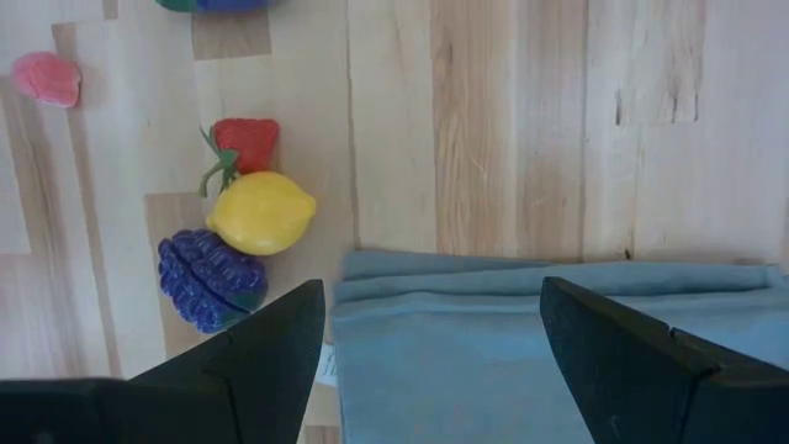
How much more forward travel do the fingers need to be level with the grey cloth at x=481, y=358? [cm] No need to be exact. Use a full sentence.
=> In the gripper's forward direction, the gap from the tips to the grey cloth at x=481, y=358 measures 8 cm.
Determine whether the grey cloth at x=481, y=358 is positioned to the right of the gripper in the frame. Answer yes or no.
=> yes
tell me up or down in the wrist image to point at the grey cloth at x=481, y=358
Use a full sentence.
=> From the wrist cam's viewpoint, getting the tool on the grey cloth at x=481, y=358 means going down.
